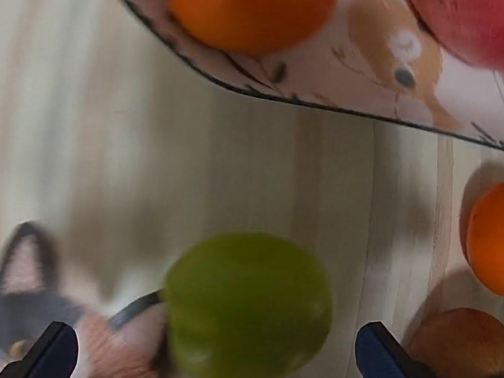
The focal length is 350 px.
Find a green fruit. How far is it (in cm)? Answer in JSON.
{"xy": [247, 299], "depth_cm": 10.1}
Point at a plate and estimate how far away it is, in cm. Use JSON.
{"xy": [372, 61], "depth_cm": 14.2}
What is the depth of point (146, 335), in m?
0.15
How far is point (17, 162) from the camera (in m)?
0.14
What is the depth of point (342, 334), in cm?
15.6
